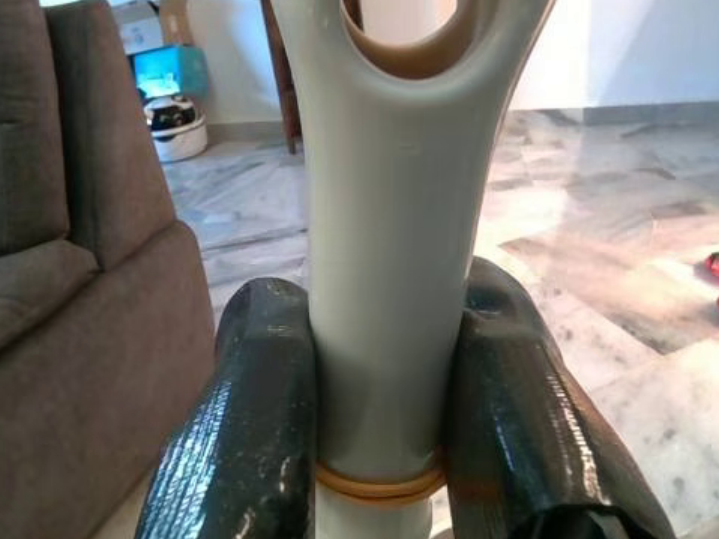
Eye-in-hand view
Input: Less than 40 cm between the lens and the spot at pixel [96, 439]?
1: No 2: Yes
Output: 1
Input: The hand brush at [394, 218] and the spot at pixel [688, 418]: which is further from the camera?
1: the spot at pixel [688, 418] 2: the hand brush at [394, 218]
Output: 1
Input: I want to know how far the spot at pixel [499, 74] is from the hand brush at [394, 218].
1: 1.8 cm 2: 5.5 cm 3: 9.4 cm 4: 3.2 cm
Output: 1
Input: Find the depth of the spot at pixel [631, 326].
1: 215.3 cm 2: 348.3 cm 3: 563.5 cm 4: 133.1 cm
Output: 4
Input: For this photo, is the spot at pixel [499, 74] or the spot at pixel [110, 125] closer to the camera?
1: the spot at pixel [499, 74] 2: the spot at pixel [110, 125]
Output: 1
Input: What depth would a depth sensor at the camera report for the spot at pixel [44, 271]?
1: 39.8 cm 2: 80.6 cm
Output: 2
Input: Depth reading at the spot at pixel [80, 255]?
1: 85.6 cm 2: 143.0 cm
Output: 1
